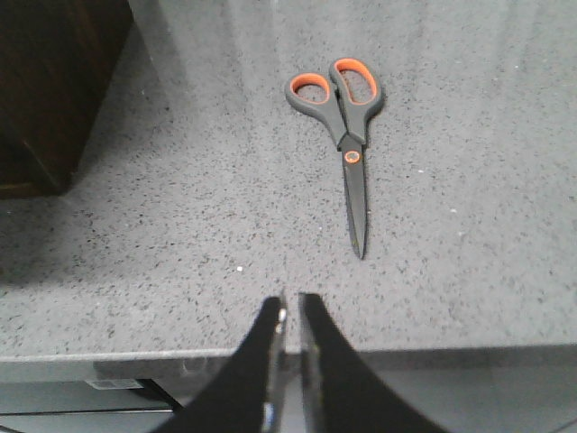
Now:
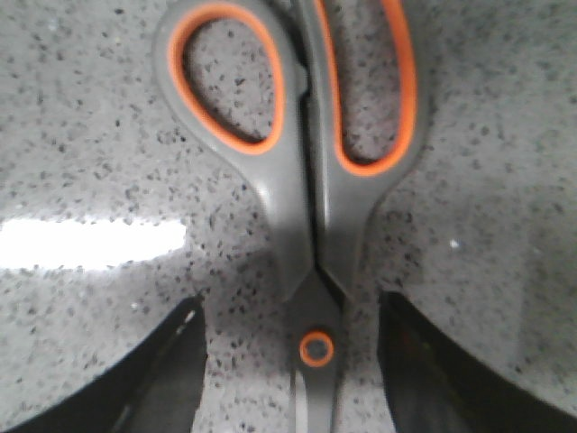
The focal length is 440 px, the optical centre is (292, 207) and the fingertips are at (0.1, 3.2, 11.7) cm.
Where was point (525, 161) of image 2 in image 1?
[427, 105]
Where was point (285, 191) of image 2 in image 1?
[332, 113]
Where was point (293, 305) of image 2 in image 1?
[340, 143]
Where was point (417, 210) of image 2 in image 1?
[388, 123]
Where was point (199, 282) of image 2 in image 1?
[301, 151]
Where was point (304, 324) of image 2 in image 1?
[345, 149]
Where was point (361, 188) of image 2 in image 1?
[360, 108]
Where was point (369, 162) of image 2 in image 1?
[362, 102]
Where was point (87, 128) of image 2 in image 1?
[260, 114]
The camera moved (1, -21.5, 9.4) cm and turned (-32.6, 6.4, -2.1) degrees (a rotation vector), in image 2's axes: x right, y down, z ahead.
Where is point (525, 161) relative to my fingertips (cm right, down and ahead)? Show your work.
Same point in image 1: (427, 105)
Lens distortion: small
Without the rotation = (427, 105) rotated by (32.6, -6.4, 2.1) degrees = (424, -225)
Parallax in y = -225 - 161 = -386 px
Pixels from centre = -225 - 207 = -432 px
Depth = (focal length * move down - pixels from centre * move ahead) / parallax = (440 * (-21.5) - (-432) * 9.4) / (-386) = (-9460 - (-4060.8)) / (-386) = -5399.2 / (-386) = 14.0 cm
Right of the camera = (x - centre x) * depth / focal length = (525 - 292) * 14.0 / 440 = 7.4 cm
Down from the camera = (y - centre y) * depth / focal length = (161 - 207) * 14.0 / 440 = -1.5 cm
From the fingertips = (right, down, depth) - fingertips = (7.4, -1.5, 14.0) - (0.1, 3.2, 11.7) = (7.3, -4.7, 2.3) cm
Between the fingers? no
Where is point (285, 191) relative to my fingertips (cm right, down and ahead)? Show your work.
Same point in image 1: (332, 113)
Lens distortion: small
Without the rotation = (332, 113) rotated by (32.6, -6.4, 2.1) degrees = (297, -225)
Parallax in y = -225 - 191 = -416 px
Pixels from centre = -225 - 207 = -432 px
Depth = (focal length * move down - pixels from centre * move ahead) / parallax = (440 * (-21.5) - (-432) * 9.4) / (-416) = (-9460 - (-4060.8)) / (-416) = -5399.2 / (-416) = 13.0 cm
Right of the camera = (x - centre x) * depth / focal length = (285 - 292) * 13.0 / 440 = -0.2 cm
Down from the camera = (y - centre y) * depth / focal length = (191 - 207) * 13.0 / 440 = -0.5 cm
From the fingertips = (right, down, depth) - fingertips = (-0.2, -0.5, 13.0) - (0.1, 3.2, 11.7) = (-0.3, -3.7, 1.3) cm
Between the fingers? no
